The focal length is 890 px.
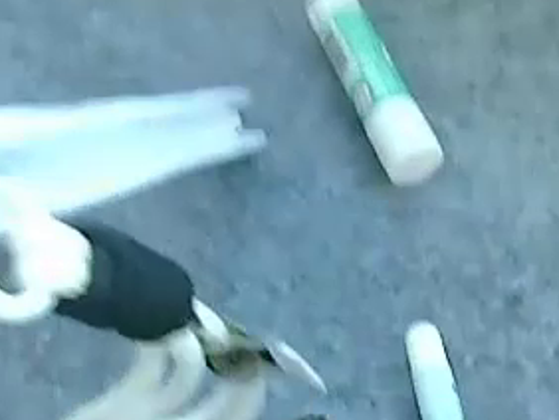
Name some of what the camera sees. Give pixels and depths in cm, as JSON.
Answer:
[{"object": "green-and-white glue stick", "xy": [373, 105], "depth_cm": 30.0}]

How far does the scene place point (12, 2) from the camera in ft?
1.320

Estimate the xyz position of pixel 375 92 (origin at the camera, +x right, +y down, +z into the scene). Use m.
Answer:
(0.032, -0.040, 0.301)

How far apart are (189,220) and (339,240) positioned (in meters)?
0.056

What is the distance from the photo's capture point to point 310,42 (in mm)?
345

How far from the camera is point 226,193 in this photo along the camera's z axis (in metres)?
0.321

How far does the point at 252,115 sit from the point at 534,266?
0.121m

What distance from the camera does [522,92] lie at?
1.005 feet

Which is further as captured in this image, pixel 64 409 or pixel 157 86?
pixel 157 86

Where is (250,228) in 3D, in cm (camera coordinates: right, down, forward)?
(-1.0, 0.7, 31.0)

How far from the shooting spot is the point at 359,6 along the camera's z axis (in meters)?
0.333

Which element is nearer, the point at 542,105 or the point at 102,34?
the point at 542,105

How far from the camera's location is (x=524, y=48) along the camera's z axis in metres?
0.315

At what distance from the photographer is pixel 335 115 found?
324mm

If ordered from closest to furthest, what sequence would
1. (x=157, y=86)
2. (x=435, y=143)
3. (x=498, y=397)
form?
(x=498, y=397)
(x=435, y=143)
(x=157, y=86)

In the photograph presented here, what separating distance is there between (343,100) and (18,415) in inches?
6.06

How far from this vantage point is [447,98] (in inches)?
12.36

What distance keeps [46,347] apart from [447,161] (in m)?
0.149
